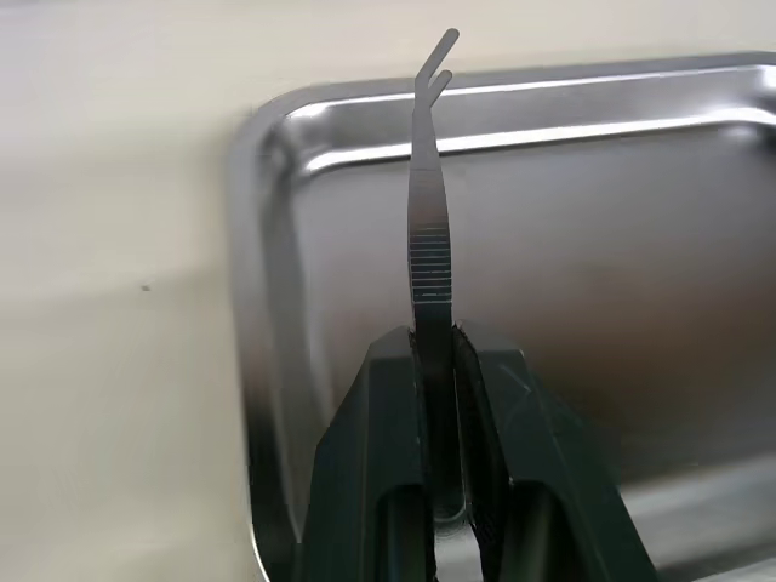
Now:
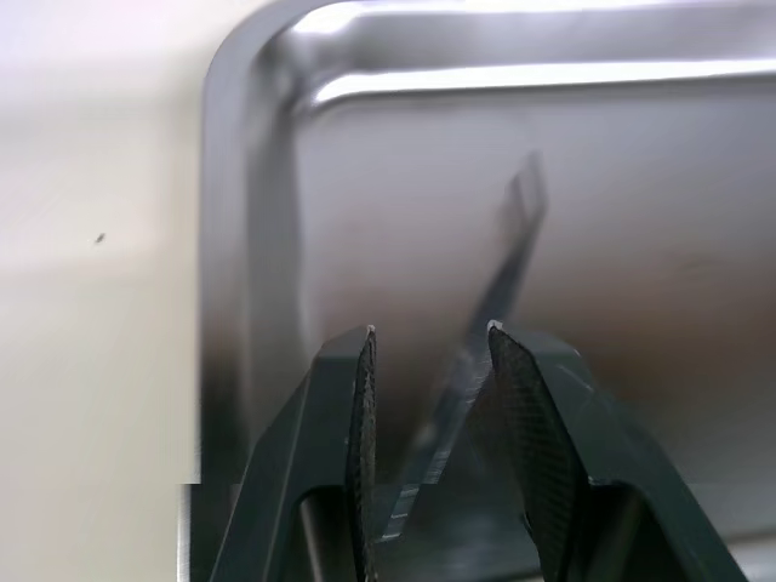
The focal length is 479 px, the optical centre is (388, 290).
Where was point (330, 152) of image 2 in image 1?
[320, 211]
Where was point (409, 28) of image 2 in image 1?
[374, 113]
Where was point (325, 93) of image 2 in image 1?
[314, 165]
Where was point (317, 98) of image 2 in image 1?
[308, 169]
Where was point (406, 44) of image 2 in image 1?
[373, 125]
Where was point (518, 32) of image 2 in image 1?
[458, 110]
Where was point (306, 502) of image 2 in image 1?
on the gripper
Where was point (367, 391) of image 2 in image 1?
on the gripper
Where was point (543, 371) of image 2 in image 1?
on the gripper
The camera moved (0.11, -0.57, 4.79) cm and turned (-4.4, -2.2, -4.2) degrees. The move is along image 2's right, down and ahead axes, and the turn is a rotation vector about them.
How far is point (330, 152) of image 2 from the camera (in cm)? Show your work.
Same point in image 1: (320, 211)
Lens distortion: small
Corrected for the turn = (320, 211) rotated by (4.4, 2.2, 4.2) degrees = (345, 169)
Shift in y = 169 - 152 = 17 px
Pixels from centre = 169 - 290 = -121 px
Depth = (focal length * move down - pixels from centre * move ahead) / shift = (479 * (-0.57) - (-121) * 4.79) / 17 = (-273.03 - (-579.59)) / 17 = 306.56 / 17 = 18.0 cm
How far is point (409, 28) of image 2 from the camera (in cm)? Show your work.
Same point in image 1: (374, 113)
Lens distortion: small
Corrected for the turn = (374, 113) rotated by (4.4, 2.2, 4.2) degrees = (407, 70)
Shift in y = 70 - 28 = 42 px
Pixels from centre = 70 - 290 = -220 px
Depth = (focal length * move down - pixels from centre * move ahead) / shift = (479 * (-0.57) - (-220) * 4.79) / 42 = (-273.03 - (-1053.8)) / 42 = 780.77 / 42 = 18.6 cm
